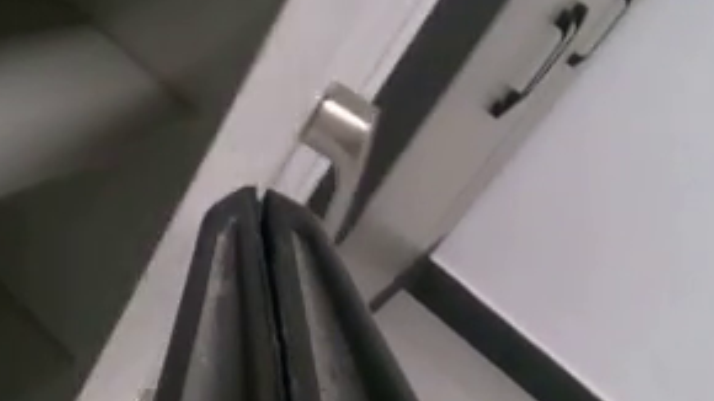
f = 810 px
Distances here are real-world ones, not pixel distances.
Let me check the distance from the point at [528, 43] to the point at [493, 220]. ~2.2 ft
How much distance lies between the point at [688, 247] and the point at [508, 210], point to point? ~0.8 ft
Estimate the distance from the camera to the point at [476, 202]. ~4.5 ft
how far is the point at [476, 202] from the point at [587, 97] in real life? ~0.8 ft
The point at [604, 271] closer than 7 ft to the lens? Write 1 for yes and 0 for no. 1
